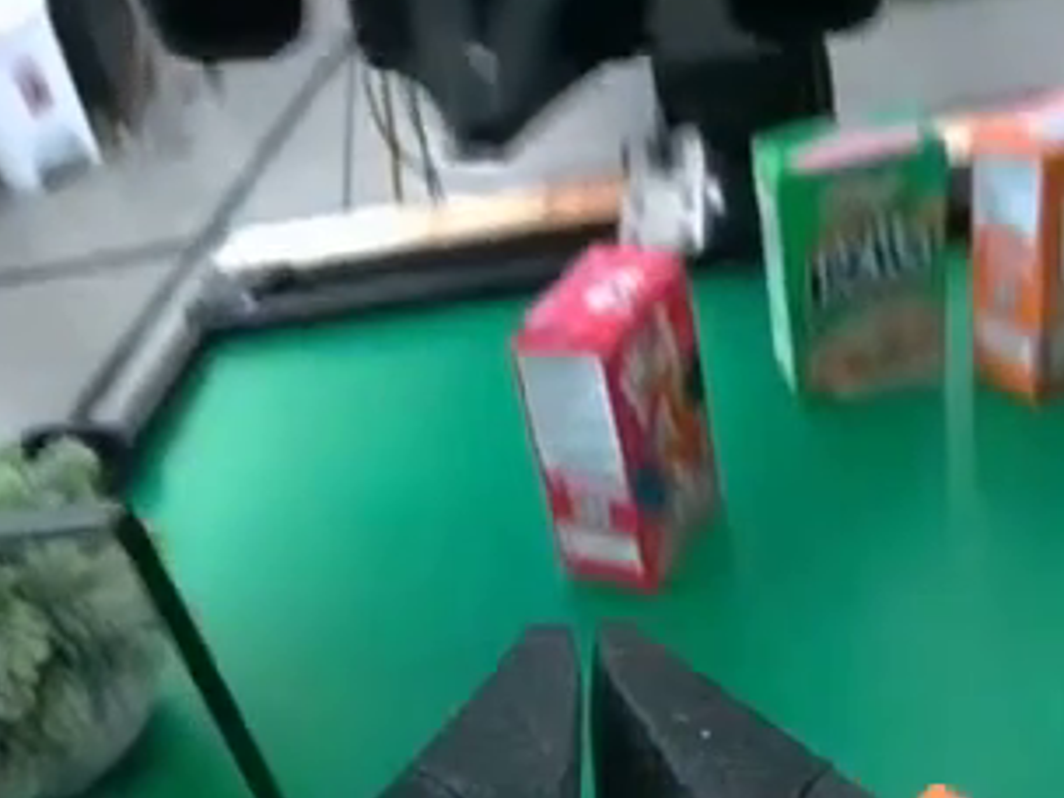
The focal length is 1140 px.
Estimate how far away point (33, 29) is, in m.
3.745
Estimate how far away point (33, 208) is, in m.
3.743
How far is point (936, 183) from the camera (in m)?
0.486
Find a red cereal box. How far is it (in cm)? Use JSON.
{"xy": [603, 341], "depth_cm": 40.7}
